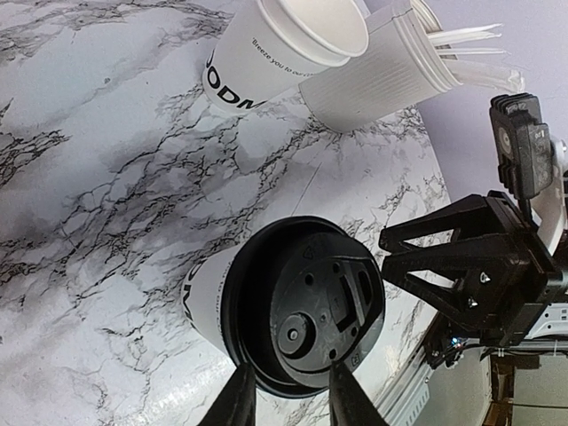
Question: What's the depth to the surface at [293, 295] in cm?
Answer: about 11.6cm

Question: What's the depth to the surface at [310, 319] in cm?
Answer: about 12.1cm

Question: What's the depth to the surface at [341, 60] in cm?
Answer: about 18.0cm

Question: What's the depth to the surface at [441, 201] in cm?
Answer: about 51.1cm

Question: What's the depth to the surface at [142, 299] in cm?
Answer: about 18.6cm

